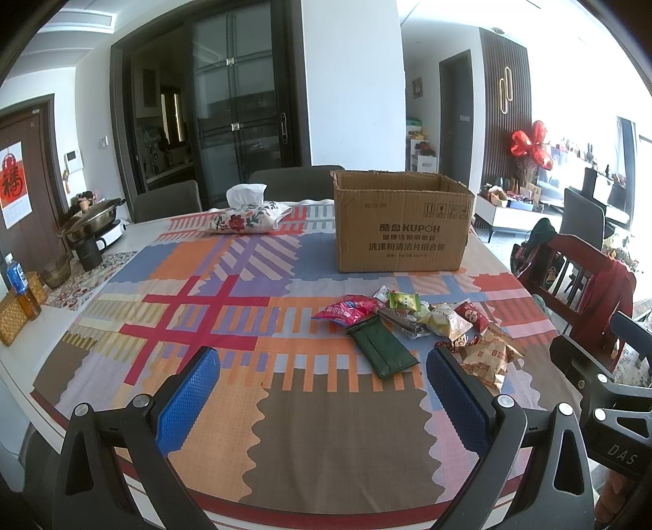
Who's closer to the camera, the point at (x=332, y=161) or the point at (x=362, y=213)?
=> The point at (x=362, y=213) is closest.
So how far away from us is the point at (x=458, y=135) in this picture (cm)?
=> Roughly 218 cm.
Depth-wise, which is further back, the point at (x=221, y=117) or the point at (x=448, y=201)?
=> The point at (x=221, y=117) is more distant.
quick q: the point at (x=512, y=174) under 500 cm from the cam?
=> yes
In this picture, how far from the camera is the point at (x=496, y=316) (cm)?
=> The point at (x=496, y=316) sits about 32 cm away.
